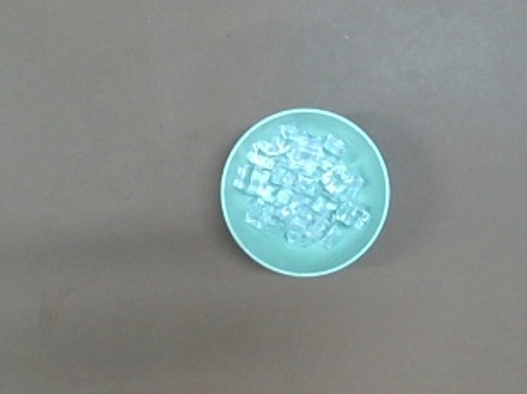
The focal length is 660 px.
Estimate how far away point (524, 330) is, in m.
0.593
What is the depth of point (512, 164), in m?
0.570
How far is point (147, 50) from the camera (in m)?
0.563
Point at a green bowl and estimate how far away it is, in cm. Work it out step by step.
Position in the image: (301, 261)
Edge pixels: (220, 192), (389, 192)
Size in the image = 389 − 220 = 169 px
True size ≈ 13.6 cm
Depth = focal length × true size ÷ size in the image = 660 × 13.6 ÷ 169 = 53.1 cm
